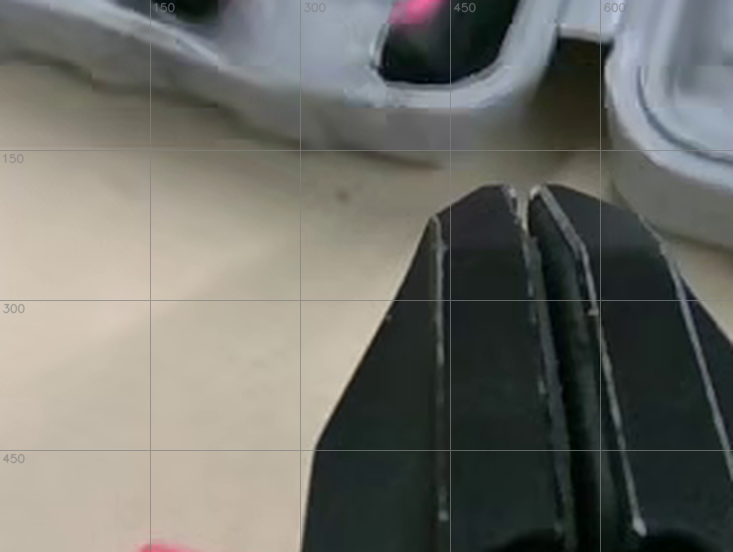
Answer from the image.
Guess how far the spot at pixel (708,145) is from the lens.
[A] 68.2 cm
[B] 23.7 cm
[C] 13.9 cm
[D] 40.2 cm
C

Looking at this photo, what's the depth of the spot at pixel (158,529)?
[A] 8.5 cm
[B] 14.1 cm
B

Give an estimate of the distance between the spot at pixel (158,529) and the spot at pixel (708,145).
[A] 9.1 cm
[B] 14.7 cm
A

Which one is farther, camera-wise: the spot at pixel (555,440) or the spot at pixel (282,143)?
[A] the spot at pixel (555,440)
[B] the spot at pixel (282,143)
B

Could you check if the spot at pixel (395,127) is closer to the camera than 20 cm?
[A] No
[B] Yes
B

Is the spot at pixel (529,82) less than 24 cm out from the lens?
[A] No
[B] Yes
B

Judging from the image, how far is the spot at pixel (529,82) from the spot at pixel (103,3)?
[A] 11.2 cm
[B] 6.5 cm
B

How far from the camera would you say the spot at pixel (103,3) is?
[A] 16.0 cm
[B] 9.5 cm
A

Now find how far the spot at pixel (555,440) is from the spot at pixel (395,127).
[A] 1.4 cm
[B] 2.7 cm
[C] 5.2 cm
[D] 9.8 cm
D

